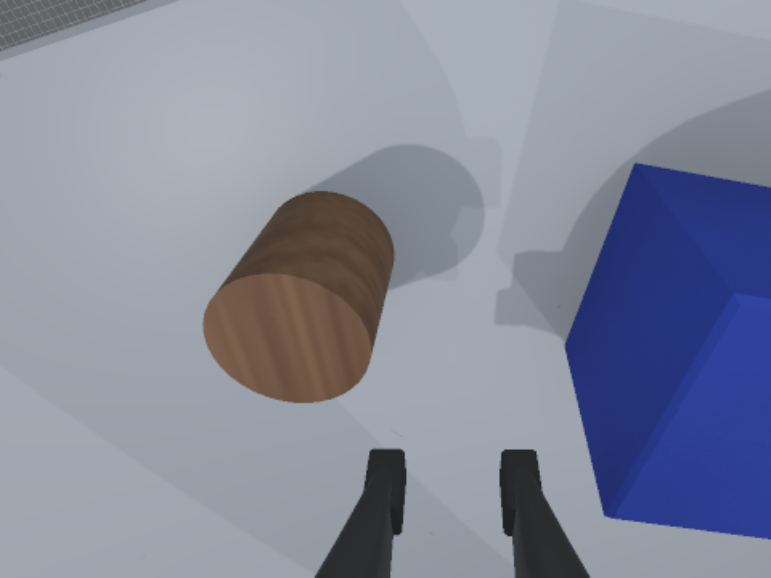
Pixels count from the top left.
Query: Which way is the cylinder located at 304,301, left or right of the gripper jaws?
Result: Left
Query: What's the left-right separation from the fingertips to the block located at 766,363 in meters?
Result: Right by 0.053 m
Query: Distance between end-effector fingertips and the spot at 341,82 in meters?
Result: 0.095 m
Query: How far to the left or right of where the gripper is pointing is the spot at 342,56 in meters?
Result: Left by 0.026 m
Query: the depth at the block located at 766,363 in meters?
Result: 0.087 m
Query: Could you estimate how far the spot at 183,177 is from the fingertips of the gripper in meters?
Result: 0.102 m
